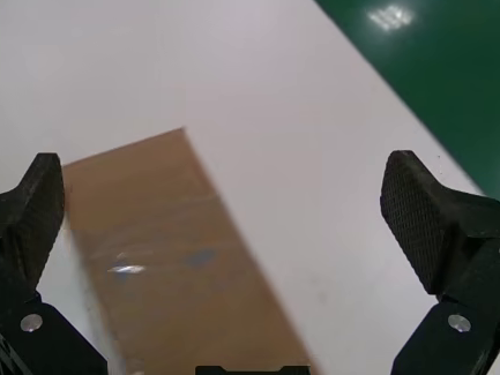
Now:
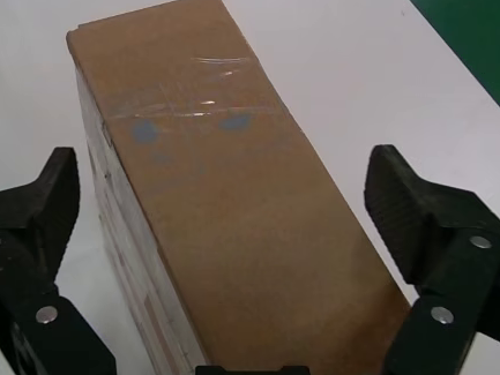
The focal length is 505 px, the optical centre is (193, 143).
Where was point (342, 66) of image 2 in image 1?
[318, 146]
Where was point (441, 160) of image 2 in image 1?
hidden
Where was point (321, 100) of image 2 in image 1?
[299, 180]
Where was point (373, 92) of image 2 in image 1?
[348, 172]
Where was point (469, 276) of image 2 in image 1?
on the gripper
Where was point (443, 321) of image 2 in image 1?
on the gripper
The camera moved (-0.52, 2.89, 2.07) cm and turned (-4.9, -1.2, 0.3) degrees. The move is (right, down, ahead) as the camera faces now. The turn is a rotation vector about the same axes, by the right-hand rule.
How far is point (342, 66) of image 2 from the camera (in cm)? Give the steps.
Match in image 1: (318, 146)
Lens distortion: small
Without the rotation = (318, 146) rotated by (4.9, 1.2, -0.3) degrees = (330, 102)
Disparity in y = 102 − 66 = 36 px
Pixels from centre = 102 − 143 = -41 px
Depth = (focal length × move down − pixels from centre × move ahead) ÷ disparity = (505 × 2.89 − (-41) × 2.07) ÷ 36 = (1459.45 − (-84.87)) ÷ 36 = 1544.32 ÷ 36 = 42.9 cm
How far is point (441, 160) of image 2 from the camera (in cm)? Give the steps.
Match in image 1: hidden, so can't triangulate
Depth ≈ 40.1 cm
